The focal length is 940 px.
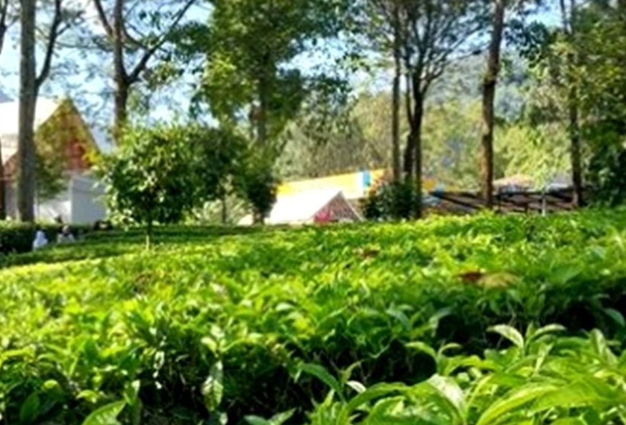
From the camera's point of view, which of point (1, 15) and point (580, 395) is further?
point (1, 15)

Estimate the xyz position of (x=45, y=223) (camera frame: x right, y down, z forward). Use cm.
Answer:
(-720, 29, 2530)

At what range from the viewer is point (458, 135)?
235ft

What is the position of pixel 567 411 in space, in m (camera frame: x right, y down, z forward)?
(0.35, 0.27, 1.27)

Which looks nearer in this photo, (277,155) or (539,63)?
(539,63)

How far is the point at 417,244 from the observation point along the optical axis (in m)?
4.90

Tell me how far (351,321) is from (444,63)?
2753cm

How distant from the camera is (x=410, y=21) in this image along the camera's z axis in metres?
27.7

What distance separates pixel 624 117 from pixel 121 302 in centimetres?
1357

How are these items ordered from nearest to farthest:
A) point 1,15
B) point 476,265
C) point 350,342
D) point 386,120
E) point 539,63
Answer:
1. point 350,342
2. point 476,265
3. point 539,63
4. point 1,15
5. point 386,120

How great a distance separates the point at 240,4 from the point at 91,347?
24473mm

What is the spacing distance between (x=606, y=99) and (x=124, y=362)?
15.0m

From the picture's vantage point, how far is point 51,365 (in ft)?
7.81

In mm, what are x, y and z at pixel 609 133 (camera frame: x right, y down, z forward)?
(4873, -1292, 15303)

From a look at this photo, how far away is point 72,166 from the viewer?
3590 centimetres

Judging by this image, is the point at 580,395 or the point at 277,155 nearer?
the point at 580,395

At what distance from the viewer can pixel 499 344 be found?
288cm

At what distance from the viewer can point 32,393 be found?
7.55ft

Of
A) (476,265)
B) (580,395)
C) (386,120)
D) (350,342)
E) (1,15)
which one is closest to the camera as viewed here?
(580,395)

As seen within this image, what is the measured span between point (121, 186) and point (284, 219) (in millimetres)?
24286

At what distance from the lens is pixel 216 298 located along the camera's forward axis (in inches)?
116

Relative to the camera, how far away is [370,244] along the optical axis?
17.8ft

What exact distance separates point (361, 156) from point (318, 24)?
122 feet
